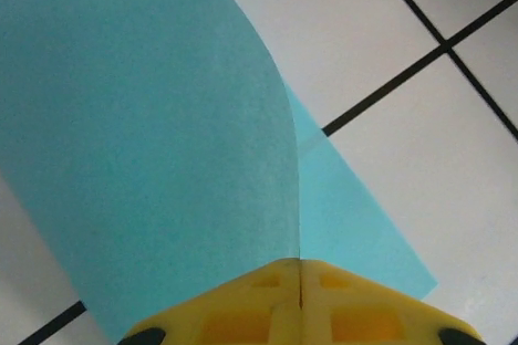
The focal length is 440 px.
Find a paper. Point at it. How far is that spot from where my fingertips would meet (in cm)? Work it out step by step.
Where the fingertips would meet: at (295, 282), depth ≈ 9.4 cm
Paper: at (115, 82), depth ≈ 15.8 cm
Forward = object depth - fingertip depth = 15.8 - 9.4 = 6.4 cm
Right of the fingertips ≈ -6.4 cm
Down from the fingertips ≈ -4.9 cm
Distance = √(forward² + right² + down²) = √(6.4² + (-6.4)² + (-4.9)²) = 10.3 cm
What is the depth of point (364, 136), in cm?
16.5
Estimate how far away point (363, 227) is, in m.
0.157
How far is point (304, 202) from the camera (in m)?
0.156
